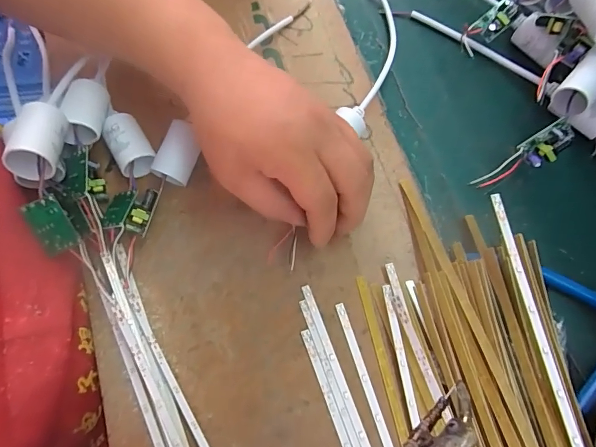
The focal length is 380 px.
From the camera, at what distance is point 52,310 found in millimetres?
235

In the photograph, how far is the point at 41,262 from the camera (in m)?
0.239

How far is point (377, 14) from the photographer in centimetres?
35.1

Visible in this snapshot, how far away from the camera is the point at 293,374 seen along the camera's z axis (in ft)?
0.863

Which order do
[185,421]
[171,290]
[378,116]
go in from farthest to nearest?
[378,116], [171,290], [185,421]

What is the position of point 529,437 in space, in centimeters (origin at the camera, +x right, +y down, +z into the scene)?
(13.4, 12.3, 22.1)

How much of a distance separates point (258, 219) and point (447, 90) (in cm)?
19.9

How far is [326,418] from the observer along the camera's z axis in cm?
25.2

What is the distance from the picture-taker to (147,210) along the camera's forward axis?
0.906 ft

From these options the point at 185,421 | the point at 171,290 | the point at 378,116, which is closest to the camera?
the point at 185,421

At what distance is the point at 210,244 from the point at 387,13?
262 millimetres

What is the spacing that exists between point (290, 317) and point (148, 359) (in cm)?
9.8

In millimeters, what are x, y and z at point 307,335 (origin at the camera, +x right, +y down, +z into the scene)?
(7, 78, 268)

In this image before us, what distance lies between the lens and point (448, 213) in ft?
0.979

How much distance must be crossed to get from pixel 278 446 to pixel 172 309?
11.6 centimetres

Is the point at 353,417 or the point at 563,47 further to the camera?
the point at 563,47

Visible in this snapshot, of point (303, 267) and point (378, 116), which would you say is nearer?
point (303, 267)

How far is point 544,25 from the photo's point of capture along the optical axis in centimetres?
30.9

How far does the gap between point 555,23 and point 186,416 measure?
1.287ft

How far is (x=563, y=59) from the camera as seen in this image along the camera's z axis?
29.5 cm

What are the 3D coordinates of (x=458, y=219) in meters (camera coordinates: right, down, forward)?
(0.124, -0.003, 0.296)

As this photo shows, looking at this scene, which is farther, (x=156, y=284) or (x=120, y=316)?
(x=156, y=284)

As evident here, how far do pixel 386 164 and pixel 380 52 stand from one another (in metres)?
0.113
